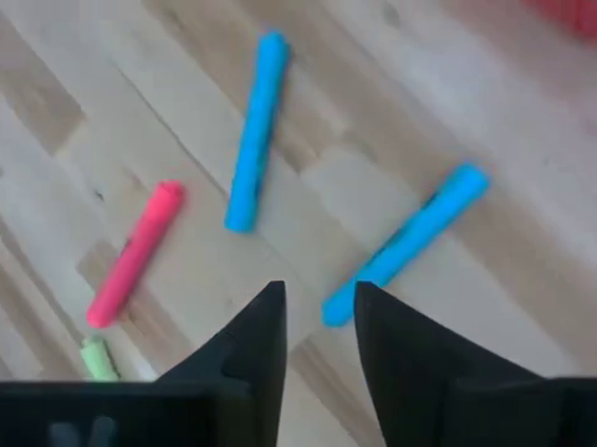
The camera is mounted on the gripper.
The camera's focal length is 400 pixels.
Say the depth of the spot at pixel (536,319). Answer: Depth: 22.1 cm.
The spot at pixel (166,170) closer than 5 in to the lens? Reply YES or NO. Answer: NO.
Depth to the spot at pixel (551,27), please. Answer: It's 20.9 cm away.
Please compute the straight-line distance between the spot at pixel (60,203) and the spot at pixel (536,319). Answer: My estimate is 33.0 cm.
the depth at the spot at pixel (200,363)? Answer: Close to 6.3 cm.
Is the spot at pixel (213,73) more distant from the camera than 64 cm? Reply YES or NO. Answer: NO.
